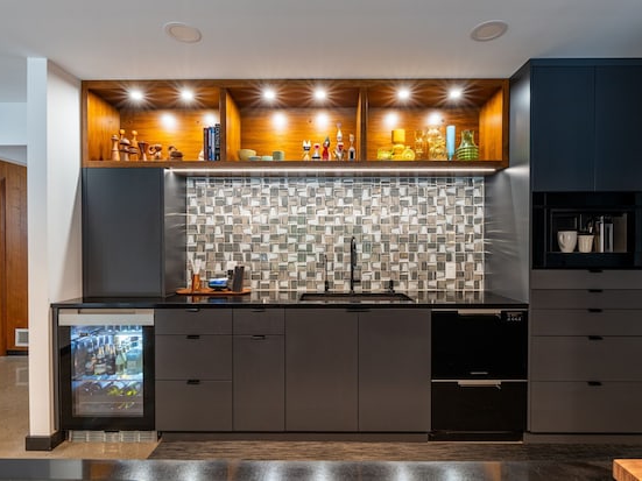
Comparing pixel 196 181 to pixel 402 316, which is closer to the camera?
pixel 402 316

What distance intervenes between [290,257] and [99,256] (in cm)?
141

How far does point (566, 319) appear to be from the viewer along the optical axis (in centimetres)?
276

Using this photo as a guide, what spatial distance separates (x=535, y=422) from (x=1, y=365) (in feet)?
17.0

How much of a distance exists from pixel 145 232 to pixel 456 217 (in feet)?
7.86

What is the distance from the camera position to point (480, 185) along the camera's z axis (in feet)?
11.4

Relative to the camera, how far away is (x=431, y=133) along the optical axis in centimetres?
329

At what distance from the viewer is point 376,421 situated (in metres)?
2.82

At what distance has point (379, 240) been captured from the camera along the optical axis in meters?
3.51

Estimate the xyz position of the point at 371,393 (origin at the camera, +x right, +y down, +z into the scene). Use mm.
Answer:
(329, 1000, 2817)

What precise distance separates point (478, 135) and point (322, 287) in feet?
5.74

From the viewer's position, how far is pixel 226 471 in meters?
0.82

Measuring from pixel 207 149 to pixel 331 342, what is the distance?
1648mm

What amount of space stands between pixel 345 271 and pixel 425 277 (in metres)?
0.66

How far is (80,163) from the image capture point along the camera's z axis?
3.12m

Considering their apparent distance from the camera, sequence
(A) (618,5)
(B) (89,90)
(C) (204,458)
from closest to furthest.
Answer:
(A) (618,5) → (C) (204,458) → (B) (89,90)

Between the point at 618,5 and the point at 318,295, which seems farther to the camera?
the point at 318,295

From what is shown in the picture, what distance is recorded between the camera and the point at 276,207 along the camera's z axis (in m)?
3.53

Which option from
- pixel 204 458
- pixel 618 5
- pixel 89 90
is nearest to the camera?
pixel 618 5

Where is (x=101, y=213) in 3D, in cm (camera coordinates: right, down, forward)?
(-158, -19, 312)

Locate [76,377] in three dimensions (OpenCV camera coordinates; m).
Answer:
(-1.64, 0.92, 2.91)

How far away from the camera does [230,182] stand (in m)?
3.53
